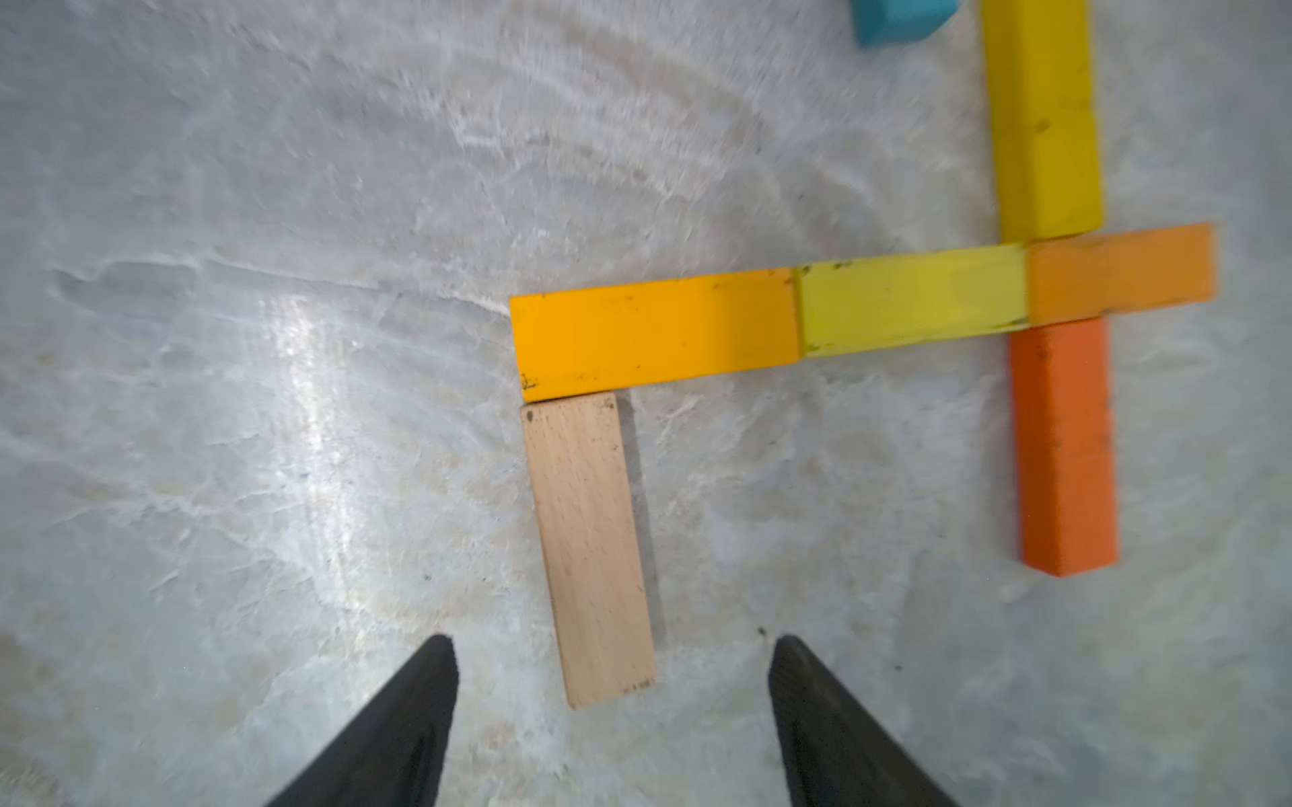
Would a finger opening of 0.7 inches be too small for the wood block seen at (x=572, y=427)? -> Yep.
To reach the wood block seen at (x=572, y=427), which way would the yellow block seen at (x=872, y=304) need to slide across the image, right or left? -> left
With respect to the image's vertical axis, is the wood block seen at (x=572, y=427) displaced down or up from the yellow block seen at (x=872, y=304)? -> down
